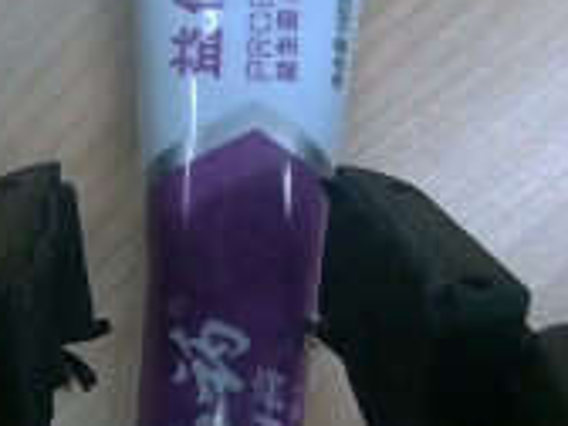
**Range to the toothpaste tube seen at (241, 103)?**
11.7 centimeters

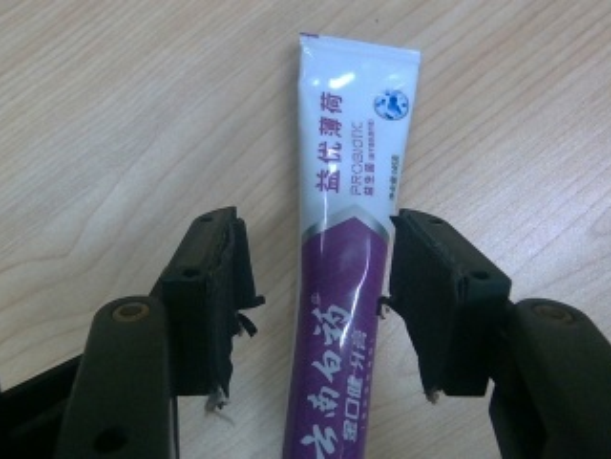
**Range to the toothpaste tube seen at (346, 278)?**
14.0 centimeters

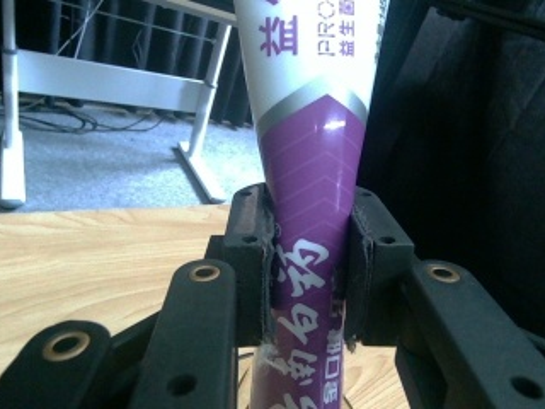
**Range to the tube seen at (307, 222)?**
8.7 centimeters

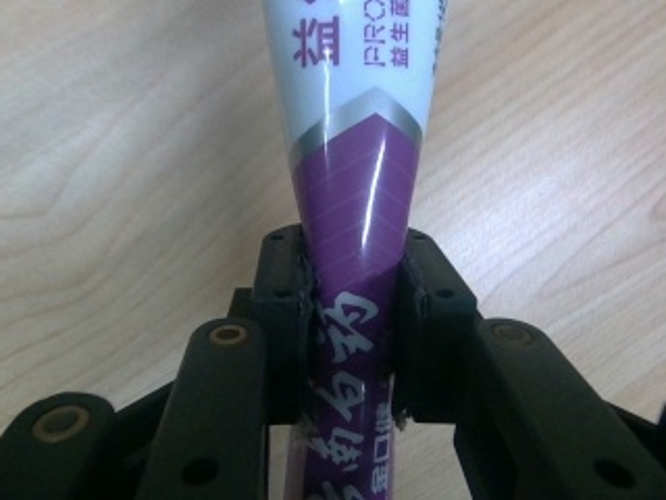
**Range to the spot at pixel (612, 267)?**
16.6 centimeters

